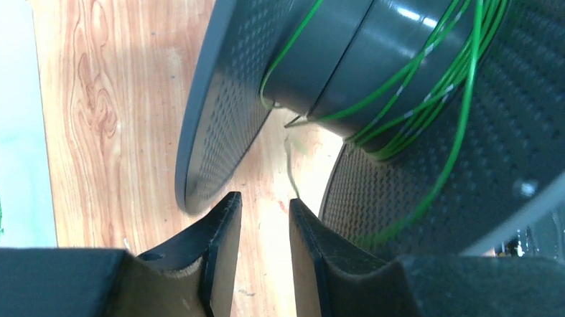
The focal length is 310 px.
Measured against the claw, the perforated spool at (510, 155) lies right.
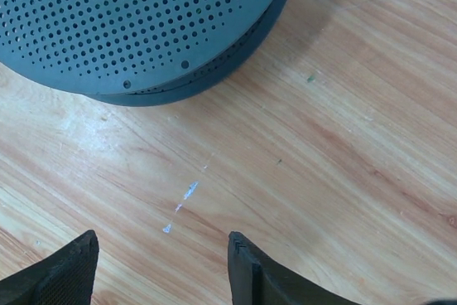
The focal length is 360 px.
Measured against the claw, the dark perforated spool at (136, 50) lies left.
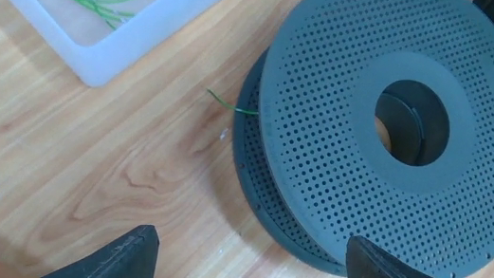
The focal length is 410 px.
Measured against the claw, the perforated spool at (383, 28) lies right.
